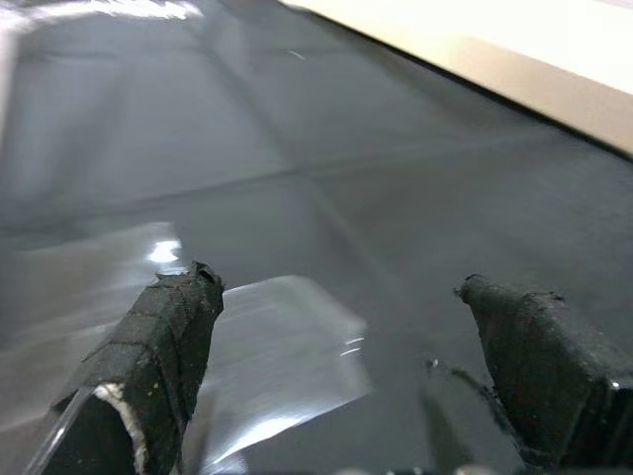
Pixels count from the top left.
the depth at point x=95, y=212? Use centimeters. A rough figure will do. 22 cm.
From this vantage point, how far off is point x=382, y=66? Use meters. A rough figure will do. 0.40 m.
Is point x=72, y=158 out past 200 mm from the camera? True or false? True.
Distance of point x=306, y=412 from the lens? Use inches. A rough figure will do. 6 in.
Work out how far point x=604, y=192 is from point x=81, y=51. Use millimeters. 434 mm.
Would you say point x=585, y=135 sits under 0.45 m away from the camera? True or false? True.
